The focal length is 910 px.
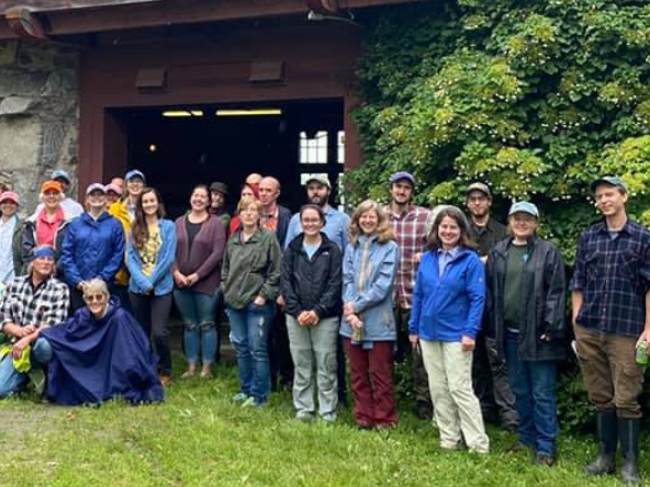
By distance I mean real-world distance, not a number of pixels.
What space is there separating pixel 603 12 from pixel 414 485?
14.7 ft

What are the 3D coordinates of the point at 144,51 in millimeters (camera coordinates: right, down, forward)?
(-2099, -2238, 10419)

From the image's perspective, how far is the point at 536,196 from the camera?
6988 millimetres

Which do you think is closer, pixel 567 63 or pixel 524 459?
pixel 524 459

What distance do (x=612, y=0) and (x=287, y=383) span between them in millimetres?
4259

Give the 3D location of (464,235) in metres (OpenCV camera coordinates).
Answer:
(0.91, -0.05, 5.90)

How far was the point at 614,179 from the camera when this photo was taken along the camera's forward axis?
18.0ft

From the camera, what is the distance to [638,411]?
542 cm

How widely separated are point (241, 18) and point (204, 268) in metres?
2.92

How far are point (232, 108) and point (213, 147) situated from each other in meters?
3.24

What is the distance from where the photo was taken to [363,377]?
6.31m

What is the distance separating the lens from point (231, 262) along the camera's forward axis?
7.00m

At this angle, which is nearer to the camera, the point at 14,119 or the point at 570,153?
the point at 570,153

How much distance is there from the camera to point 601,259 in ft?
18.0

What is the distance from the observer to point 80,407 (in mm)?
6592

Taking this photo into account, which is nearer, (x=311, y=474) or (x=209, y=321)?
(x=311, y=474)

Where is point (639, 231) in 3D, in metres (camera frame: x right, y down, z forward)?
(1.86, -0.07, 5.43)

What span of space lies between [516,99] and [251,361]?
296 centimetres

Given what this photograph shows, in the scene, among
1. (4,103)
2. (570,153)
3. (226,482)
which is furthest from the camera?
(4,103)

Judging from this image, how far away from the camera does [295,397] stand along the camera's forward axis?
6527 millimetres

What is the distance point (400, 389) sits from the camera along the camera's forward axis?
706 centimetres

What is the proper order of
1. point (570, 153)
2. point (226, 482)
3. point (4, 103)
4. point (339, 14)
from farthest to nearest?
point (4, 103) > point (339, 14) > point (570, 153) > point (226, 482)

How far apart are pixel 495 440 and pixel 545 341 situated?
3.03 ft
